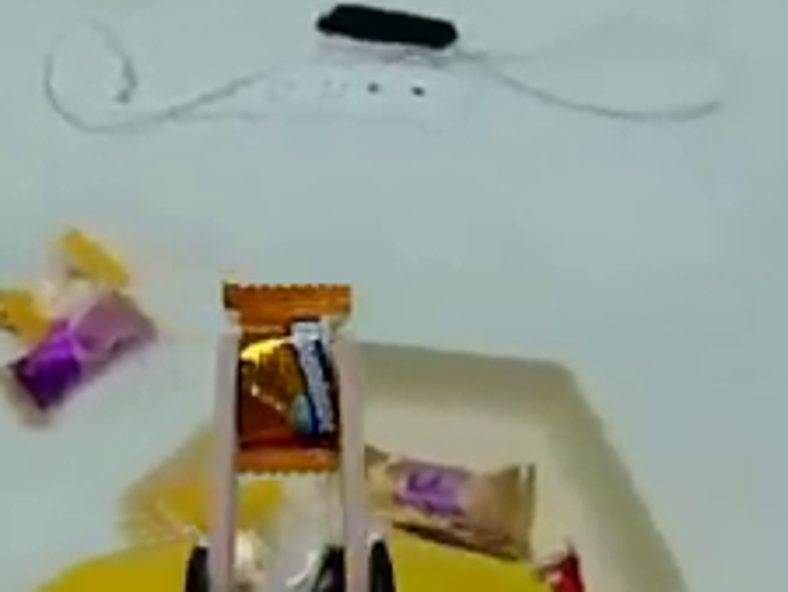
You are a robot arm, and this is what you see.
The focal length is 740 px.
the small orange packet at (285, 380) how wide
1.9 centimetres
